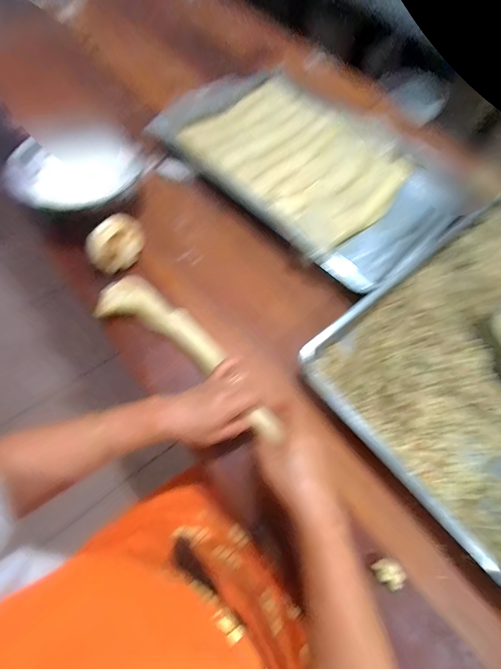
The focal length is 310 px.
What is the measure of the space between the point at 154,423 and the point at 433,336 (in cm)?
42.3

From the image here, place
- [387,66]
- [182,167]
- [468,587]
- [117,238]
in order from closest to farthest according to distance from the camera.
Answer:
[468,587]
[117,238]
[182,167]
[387,66]

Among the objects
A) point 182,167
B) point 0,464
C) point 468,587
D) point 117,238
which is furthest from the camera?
point 182,167

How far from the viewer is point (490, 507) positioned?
422 millimetres

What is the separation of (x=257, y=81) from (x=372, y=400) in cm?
84.5

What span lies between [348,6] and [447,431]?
1729 millimetres

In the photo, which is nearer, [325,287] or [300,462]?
[300,462]

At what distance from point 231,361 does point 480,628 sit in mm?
445

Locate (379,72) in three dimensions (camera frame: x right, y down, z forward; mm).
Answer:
(592, -1207, 1427)

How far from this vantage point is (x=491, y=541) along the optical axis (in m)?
0.406

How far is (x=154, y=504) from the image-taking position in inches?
17.10

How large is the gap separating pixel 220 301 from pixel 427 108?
1.564 m

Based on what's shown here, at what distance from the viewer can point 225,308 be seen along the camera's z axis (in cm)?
54.6

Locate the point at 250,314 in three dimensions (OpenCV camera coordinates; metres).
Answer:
(0.000, -0.034, 0.542)

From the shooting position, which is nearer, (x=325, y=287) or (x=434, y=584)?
(x=434, y=584)

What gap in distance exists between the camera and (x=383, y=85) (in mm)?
1442

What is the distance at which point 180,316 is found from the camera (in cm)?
49.6

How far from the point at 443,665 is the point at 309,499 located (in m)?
0.265

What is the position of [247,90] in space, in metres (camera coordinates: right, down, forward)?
(-0.008, -0.619, 0.785)

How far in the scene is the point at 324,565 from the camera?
30.1 cm

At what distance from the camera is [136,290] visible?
0.513 meters

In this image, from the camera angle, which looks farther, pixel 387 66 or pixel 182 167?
pixel 387 66

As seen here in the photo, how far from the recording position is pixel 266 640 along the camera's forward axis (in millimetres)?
329
